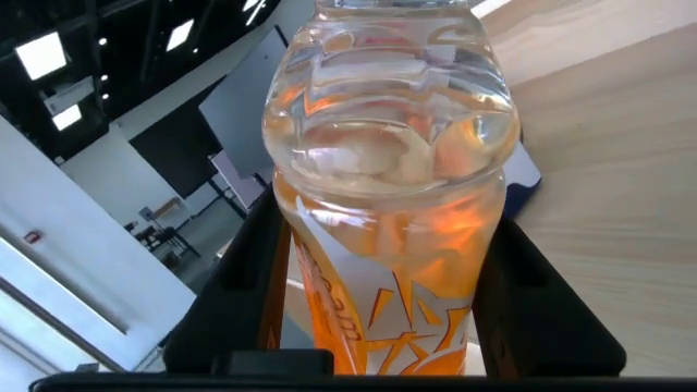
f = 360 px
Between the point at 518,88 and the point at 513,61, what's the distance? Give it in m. 0.054m
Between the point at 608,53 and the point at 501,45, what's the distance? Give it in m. 0.172m
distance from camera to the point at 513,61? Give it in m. 0.662m
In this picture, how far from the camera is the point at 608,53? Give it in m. 0.537m
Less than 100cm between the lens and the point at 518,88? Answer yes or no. yes
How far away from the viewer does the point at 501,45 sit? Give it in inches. 25.6in
